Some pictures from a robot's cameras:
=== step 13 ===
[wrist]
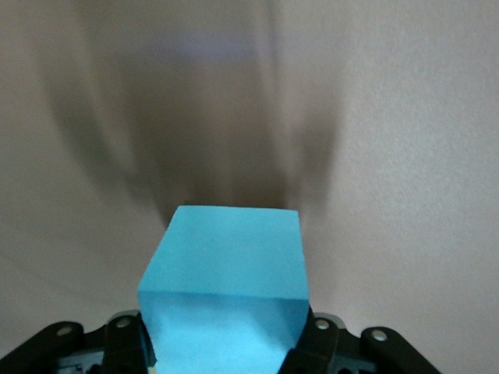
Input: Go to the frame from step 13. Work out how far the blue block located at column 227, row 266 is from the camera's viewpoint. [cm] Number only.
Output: 11.7
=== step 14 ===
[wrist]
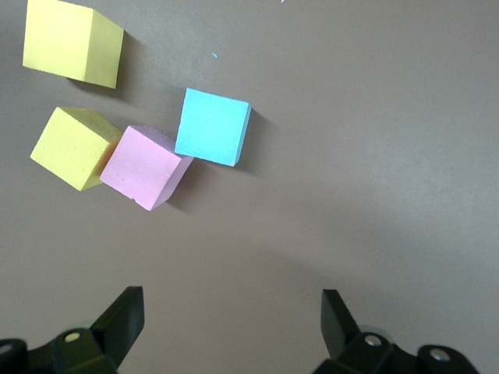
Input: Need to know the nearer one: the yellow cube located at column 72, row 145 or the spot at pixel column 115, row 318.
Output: spot at pixel column 115, row 318
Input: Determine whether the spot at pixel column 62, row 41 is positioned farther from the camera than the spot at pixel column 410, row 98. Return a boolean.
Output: false
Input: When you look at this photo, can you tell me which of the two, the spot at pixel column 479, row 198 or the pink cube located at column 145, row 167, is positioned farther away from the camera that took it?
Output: spot at pixel column 479, row 198
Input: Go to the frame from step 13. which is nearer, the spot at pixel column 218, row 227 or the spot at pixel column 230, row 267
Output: spot at pixel column 230, row 267
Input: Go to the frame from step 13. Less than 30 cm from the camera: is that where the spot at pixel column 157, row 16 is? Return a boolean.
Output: true
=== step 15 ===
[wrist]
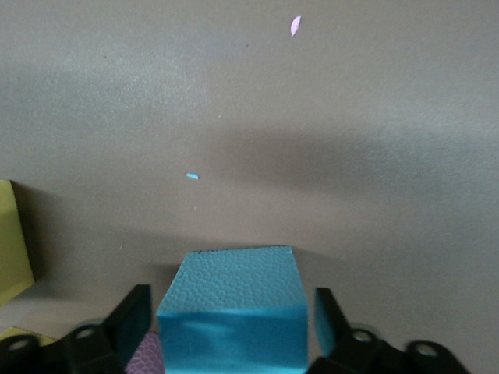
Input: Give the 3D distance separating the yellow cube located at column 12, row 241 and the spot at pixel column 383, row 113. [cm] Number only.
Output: 21.2
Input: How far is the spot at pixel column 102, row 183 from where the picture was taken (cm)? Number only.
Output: 16.7
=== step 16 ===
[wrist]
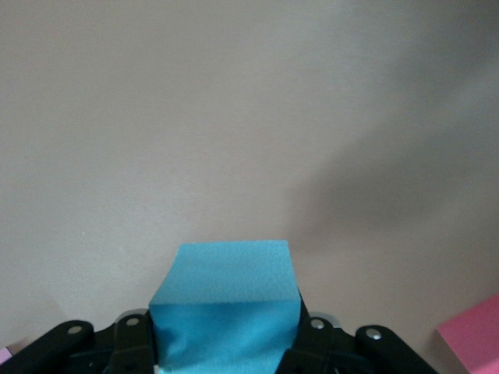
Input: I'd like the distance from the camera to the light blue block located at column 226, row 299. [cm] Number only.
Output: 11.2
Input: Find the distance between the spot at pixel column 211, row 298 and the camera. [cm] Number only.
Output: 11.3
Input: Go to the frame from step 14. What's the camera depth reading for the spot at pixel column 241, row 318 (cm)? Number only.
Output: 39.0
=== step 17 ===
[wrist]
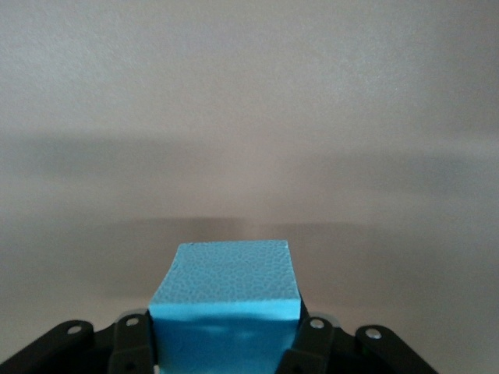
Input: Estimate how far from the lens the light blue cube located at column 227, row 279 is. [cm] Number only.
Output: 12.5
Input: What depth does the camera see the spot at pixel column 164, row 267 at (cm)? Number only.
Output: 24.9
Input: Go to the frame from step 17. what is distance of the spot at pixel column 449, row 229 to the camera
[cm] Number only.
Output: 24.0
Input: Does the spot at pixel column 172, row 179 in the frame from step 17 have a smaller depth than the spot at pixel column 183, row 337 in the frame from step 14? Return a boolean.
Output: true
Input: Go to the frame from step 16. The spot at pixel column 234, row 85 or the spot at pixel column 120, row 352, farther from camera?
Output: spot at pixel column 234, row 85
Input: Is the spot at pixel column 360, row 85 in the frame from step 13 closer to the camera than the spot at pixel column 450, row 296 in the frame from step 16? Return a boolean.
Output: true
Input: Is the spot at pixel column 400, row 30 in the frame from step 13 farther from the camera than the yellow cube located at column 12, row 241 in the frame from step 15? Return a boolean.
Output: false
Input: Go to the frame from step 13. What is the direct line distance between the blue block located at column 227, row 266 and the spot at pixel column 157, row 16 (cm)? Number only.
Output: 11.3
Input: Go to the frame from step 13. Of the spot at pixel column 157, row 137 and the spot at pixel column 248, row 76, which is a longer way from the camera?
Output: spot at pixel column 157, row 137
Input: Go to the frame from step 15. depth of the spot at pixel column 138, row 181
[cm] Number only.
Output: 16.6
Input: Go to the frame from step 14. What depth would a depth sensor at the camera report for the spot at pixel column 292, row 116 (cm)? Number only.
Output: 33.5
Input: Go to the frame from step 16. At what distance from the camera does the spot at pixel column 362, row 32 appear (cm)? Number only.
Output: 24.9
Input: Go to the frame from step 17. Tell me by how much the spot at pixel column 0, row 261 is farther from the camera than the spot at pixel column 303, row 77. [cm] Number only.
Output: 3.6
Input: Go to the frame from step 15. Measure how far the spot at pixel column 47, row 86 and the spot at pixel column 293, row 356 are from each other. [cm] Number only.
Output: 17.6
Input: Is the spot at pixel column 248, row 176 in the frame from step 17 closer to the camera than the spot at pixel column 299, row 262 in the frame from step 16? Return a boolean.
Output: true
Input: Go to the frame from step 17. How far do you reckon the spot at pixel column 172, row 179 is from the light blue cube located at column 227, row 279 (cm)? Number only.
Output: 12.5
